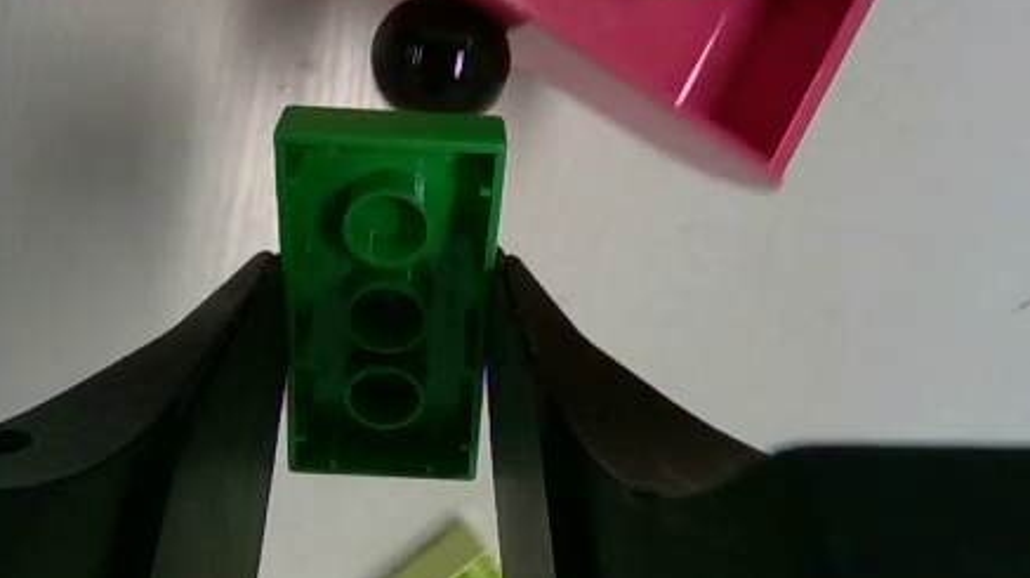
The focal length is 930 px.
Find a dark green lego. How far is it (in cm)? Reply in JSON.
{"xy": [387, 192], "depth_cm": 12.2}
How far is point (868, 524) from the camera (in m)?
0.03
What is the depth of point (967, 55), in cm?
36.6
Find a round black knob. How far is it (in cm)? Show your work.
Pixel: (439, 57)
Edge pixels: (373, 51), (507, 51)
Size in pixels = 507 − 373 = 134 px
Physical size ≈ 2.8 cm
Distance from the camera = focal length × physical size ÷ size in pixels = 930 × 2.8 ÷ 134 = 19.4 cm
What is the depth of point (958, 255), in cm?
38.0
